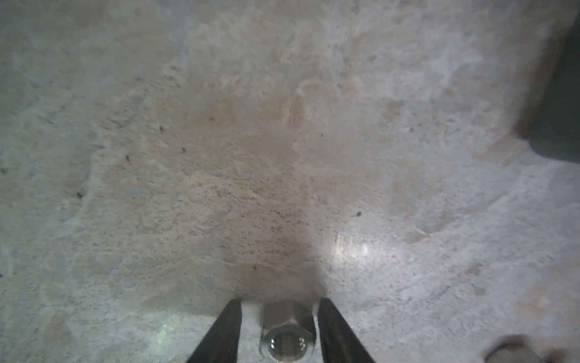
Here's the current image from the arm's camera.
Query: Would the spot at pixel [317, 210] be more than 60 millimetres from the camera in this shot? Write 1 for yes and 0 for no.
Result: 1
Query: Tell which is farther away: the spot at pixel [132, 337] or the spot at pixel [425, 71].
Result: the spot at pixel [132, 337]
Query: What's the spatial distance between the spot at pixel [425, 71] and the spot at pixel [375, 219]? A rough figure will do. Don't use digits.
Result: fifty-two millimetres
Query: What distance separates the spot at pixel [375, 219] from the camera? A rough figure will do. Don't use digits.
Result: eighty-four millimetres
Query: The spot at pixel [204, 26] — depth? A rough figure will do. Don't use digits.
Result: sixty-three millimetres
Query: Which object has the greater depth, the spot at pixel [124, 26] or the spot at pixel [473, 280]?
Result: the spot at pixel [473, 280]
